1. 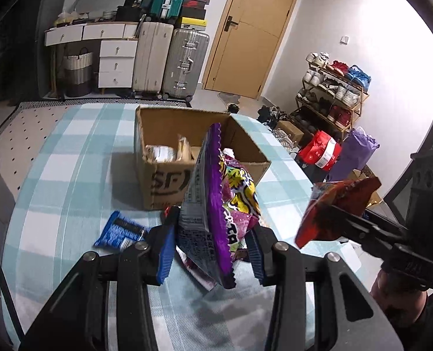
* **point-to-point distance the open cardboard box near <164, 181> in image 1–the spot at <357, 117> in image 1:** 180.0cm
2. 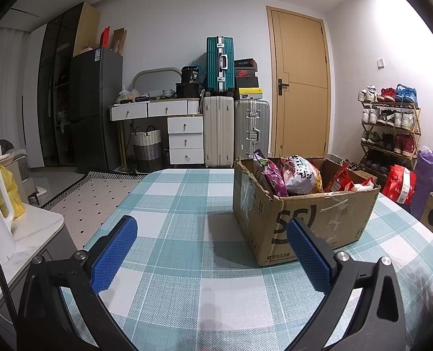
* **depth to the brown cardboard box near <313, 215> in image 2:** 18.0cm
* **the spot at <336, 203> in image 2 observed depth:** 17.8cm
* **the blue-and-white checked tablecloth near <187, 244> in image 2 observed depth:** 25.2cm
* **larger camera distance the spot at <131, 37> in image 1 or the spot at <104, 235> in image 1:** the spot at <131, 37> in image 1
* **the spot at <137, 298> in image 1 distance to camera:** 4.9cm
